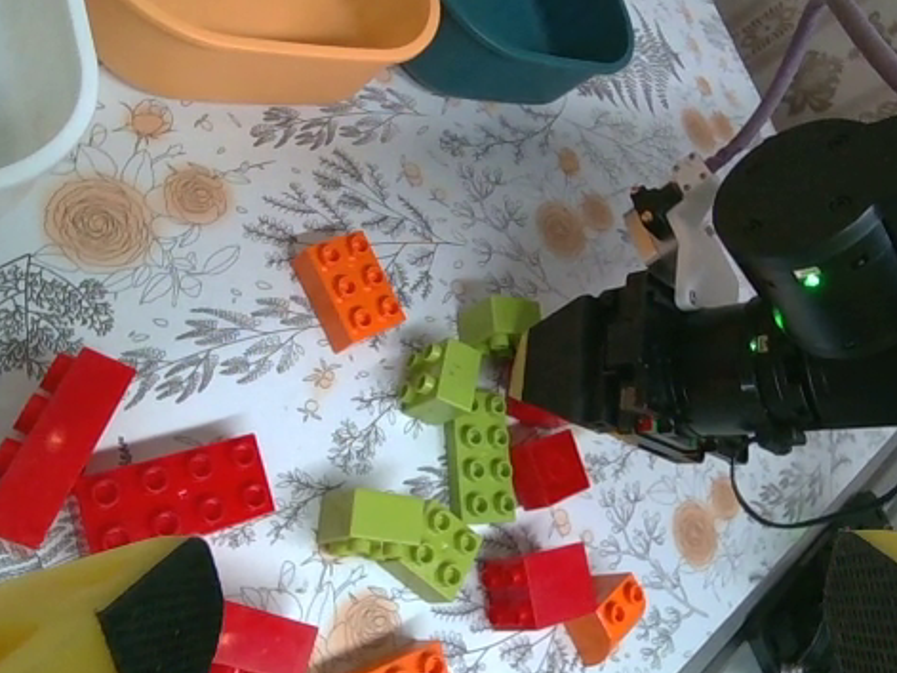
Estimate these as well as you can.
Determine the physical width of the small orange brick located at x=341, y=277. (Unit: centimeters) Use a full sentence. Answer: The width of the small orange brick located at x=341, y=277 is 3.4 centimeters.
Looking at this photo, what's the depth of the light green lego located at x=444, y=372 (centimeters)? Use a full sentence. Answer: The range from the camera to the light green lego located at x=444, y=372 is 33.4 centimeters.
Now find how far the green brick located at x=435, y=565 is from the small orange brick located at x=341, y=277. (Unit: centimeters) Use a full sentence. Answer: Measured in 3D, the distance from the small orange brick located at x=341, y=277 to the green brick located at x=435, y=565 is 13.0 centimeters.
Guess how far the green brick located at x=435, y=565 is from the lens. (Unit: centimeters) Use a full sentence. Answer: The green brick located at x=435, y=565 has a depth from the camera of 31.4 centimeters.
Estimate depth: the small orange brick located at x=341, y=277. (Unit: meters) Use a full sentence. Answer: The small orange brick located at x=341, y=277 has a depth from the camera of 0.329 meters.
